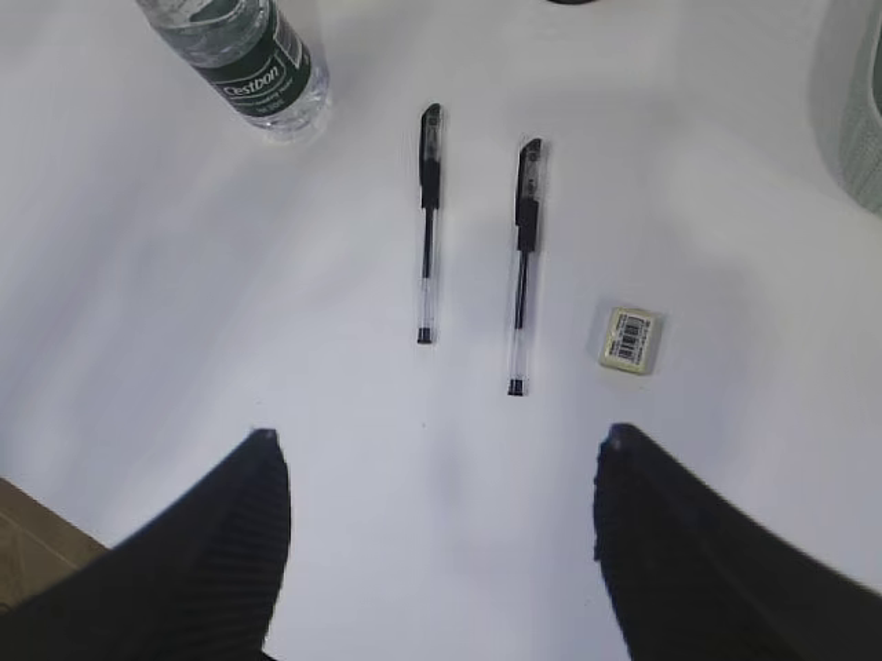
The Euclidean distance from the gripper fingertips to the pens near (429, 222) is 29.3 cm.
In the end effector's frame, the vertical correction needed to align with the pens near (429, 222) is 4.9 cm down.
